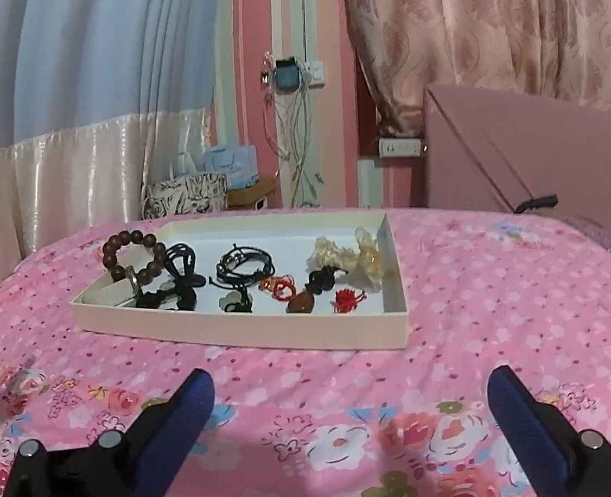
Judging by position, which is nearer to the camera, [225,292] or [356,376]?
[356,376]

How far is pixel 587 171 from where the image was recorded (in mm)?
863

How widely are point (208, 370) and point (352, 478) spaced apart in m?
0.137

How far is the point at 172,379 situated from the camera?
22.5cm

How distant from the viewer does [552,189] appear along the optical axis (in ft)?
2.985

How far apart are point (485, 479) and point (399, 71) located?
3.804 ft

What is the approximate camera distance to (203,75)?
1111 millimetres

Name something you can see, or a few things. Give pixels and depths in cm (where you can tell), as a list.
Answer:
- red knot (345, 300): 28.9 cm
- shallow cream tray (245, 331): 25.2 cm
- brown pendant (302, 303): 29.9 cm
- brown wooden bead bracelet (123, 254)
- pink headboard (581, 159): 86.4 cm

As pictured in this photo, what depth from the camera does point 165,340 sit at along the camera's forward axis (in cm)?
27.2

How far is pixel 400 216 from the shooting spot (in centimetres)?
49.9

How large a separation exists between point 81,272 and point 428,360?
476 mm

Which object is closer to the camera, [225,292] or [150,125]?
[225,292]

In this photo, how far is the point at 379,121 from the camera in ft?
3.559

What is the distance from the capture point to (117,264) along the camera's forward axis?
363 millimetres

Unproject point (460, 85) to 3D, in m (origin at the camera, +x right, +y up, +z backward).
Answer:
(0.493, 0.554, -0.932)

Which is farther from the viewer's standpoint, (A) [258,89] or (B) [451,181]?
(A) [258,89]

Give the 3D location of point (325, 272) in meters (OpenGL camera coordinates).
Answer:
(0.019, -0.024, -0.325)

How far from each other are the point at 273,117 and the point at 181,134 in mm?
344
